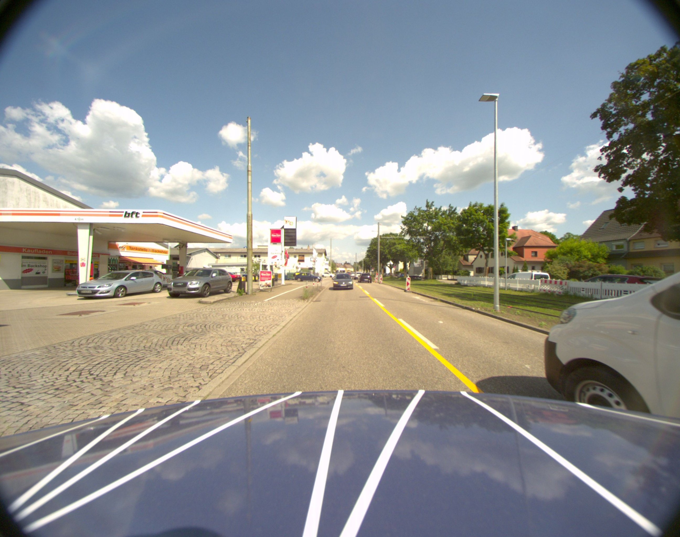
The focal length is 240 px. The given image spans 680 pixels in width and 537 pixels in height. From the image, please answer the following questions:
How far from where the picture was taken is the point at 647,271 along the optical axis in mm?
23331

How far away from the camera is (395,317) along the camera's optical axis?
9.00 meters

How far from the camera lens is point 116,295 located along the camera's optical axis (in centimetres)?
1260

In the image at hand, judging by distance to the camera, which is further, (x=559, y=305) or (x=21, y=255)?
(x=21, y=255)

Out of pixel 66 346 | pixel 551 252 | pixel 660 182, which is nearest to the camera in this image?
pixel 66 346

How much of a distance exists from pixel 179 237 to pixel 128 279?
673 centimetres

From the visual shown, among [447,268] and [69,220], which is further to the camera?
[447,268]

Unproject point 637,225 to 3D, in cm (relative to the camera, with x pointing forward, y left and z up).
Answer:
(1195, -1480, 229)

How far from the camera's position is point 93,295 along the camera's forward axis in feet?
39.3

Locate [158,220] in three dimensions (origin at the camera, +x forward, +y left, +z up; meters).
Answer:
(13.88, 10.64, 2.93)

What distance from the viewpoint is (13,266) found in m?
16.4

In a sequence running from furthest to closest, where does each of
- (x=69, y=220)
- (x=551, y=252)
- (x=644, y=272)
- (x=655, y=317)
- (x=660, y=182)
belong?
(x=551, y=252) > (x=644, y=272) > (x=69, y=220) > (x=660, y=182) > (x=655, y=317)

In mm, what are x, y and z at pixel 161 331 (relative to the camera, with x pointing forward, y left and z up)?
(6611, 4990, -1657)

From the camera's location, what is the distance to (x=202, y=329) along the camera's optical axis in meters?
6.79

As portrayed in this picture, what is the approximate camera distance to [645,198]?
11873mm

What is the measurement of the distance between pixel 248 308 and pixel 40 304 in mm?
10317

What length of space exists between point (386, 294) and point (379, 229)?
24.5 meters

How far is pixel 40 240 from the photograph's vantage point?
17.9m

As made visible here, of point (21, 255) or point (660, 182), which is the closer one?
point (660, 182)

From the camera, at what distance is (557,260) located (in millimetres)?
30546

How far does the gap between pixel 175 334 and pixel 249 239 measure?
8.96 meters

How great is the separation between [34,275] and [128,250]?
790cm

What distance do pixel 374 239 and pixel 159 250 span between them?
190 ft
